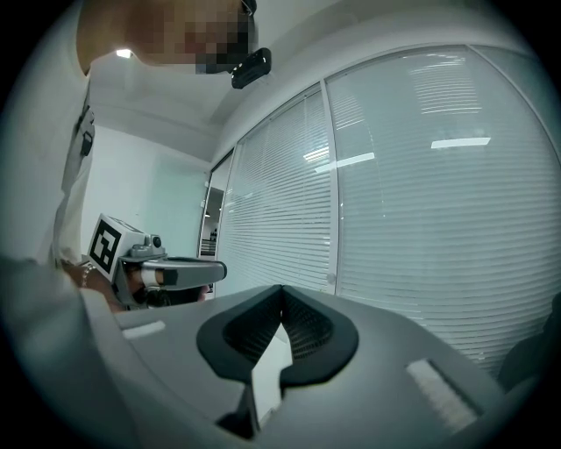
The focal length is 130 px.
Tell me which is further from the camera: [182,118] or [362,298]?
[182,118]

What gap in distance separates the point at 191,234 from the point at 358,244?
2.15 metres

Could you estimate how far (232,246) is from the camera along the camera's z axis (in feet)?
3.30

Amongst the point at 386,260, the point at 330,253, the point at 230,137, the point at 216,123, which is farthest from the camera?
the point at 216,123

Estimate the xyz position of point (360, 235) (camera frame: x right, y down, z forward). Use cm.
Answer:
(27.3, 4.9, 41.9)

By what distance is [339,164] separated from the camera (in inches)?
20.52

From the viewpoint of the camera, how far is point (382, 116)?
1.308 ft

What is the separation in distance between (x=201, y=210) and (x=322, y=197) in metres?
2.04

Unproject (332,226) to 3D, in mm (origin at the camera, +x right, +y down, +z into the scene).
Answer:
(193, 20, 486)

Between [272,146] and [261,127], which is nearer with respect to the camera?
[272,146]

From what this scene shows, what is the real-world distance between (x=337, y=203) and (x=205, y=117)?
3.17 metres

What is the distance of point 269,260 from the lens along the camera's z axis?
2.288 ft

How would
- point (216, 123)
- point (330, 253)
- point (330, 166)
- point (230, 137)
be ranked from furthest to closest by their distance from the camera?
point (216, 123), point (230, 137), point (330, 166), point (330, 253)

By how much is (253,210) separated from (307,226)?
45.2cm

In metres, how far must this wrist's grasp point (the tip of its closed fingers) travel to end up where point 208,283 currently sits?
0.10

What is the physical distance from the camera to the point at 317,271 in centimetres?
49.9

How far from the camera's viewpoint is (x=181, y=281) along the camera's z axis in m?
0.12

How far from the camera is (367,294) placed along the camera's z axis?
1.181 ft

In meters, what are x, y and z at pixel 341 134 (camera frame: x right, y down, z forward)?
(0.285, -0.415, 0.536)

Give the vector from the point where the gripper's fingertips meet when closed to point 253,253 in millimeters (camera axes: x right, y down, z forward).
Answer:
(-169, 150, 697)

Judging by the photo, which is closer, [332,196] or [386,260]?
[386,260]

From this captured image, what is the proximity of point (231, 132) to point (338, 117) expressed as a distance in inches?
68.77

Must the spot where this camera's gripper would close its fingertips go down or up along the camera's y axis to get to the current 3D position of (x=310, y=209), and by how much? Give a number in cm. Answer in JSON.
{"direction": "up", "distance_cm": 10.8}

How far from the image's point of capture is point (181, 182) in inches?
68.90

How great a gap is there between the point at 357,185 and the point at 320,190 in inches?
6.40

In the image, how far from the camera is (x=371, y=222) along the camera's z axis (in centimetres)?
40.1

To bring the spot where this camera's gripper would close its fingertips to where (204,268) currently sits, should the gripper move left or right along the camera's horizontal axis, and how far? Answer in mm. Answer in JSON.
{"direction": "left", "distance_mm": 86}
